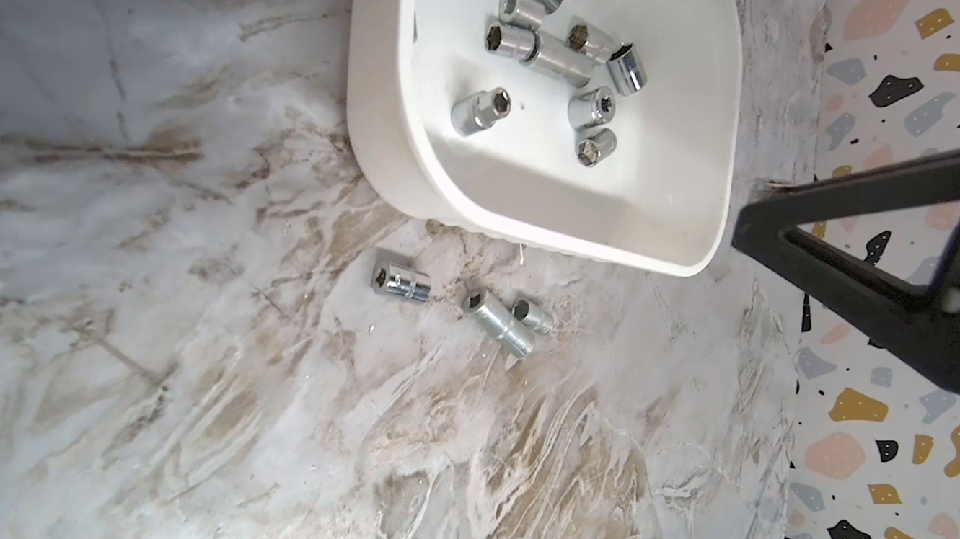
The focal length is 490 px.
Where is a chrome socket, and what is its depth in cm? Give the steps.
Position in the image: (483, 107)
Opposite edges: (451, 121), (510, 101)
Span in the image = √((510 - 451)² + (121 - 101)²) = 62 px
Real span ≈ 3.0 cm
Distance from the camera = focal length · real span / span in the image = 490 · 3.0 / 62 = 23.7 cm
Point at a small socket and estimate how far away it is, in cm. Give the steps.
Position in the image: (397, 281)
Opposite edges: (372, 273), (429, 289)
Span in the image = √((429 - 372)² + (289 - 273)²) = 59 px
Real span ≈ 2.8 cm
Distance from the camera = focal length · real span / span in the image = 490 · 2.8 / 59 = 23.3 cm
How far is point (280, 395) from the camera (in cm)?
20.8
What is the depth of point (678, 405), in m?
0.411
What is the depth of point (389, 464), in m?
0.243
